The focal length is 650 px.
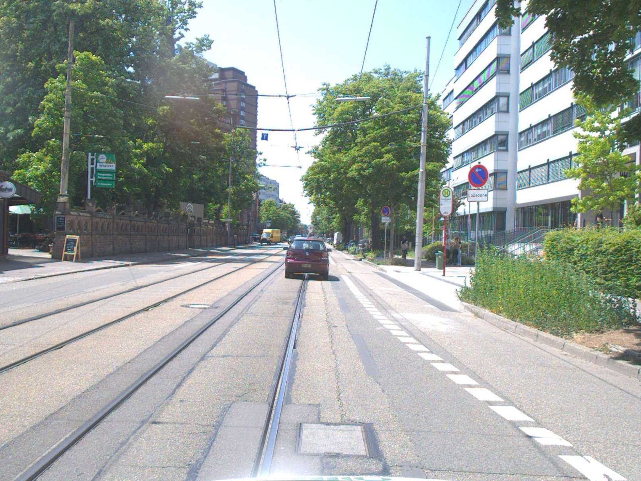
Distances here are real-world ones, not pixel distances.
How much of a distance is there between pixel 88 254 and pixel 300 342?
1002 inches

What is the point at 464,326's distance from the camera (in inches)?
477

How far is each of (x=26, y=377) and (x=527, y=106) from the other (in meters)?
50.2

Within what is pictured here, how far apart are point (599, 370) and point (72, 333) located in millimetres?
7403

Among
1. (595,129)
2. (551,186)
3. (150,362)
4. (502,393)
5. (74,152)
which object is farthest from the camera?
(551,186)

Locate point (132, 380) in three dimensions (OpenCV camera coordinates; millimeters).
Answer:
(-1947, 1385, 6658)

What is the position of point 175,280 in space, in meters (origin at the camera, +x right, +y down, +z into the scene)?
(-4.70, 1.24, 20.86)

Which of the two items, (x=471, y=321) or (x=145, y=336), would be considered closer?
(x=145, y=336)

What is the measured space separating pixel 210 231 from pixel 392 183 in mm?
34641

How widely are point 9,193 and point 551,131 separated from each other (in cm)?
3648

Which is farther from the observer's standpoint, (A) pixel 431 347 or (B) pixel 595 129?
(B) pixel 595 129

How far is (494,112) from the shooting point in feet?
179

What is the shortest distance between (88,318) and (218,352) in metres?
4.06

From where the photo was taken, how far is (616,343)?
9.41 metres

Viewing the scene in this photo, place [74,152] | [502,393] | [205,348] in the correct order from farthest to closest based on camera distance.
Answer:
1. [74,152]
2. [205,348]
3. [502,393]

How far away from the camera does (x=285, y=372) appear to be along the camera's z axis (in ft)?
24.6

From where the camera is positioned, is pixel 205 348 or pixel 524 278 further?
pixel 524 278

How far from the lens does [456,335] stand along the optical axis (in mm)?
10762

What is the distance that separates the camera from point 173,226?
171ft

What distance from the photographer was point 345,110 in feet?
143

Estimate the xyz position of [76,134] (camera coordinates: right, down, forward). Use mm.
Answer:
(-13574, -5610, 35679)

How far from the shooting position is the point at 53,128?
115ft

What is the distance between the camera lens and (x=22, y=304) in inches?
512
